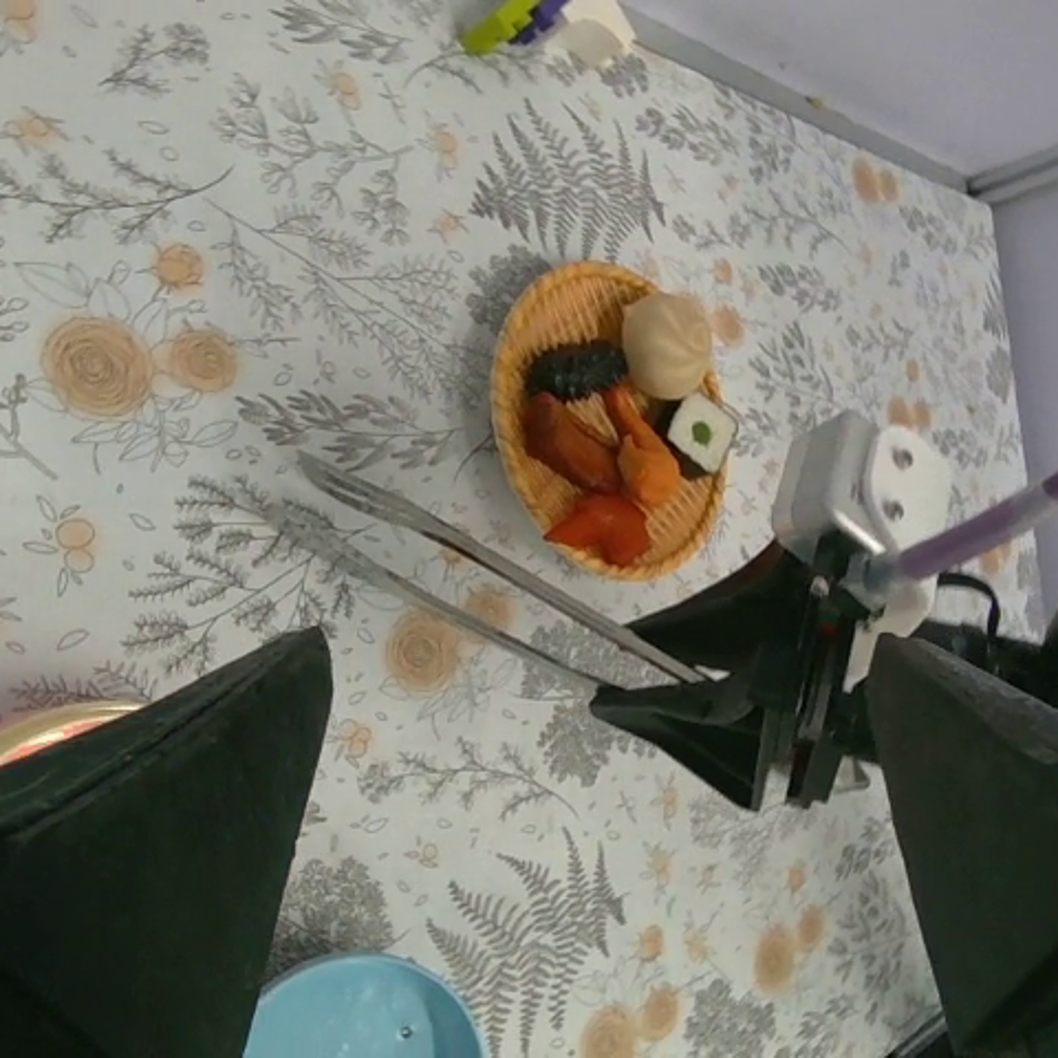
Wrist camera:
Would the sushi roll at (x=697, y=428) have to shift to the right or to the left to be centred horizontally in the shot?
left
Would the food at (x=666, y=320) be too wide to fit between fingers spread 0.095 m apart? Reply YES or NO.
NO
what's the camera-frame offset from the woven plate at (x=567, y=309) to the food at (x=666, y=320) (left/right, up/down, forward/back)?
0.054 m to the right; 0.005 m down; 0.005 m forward
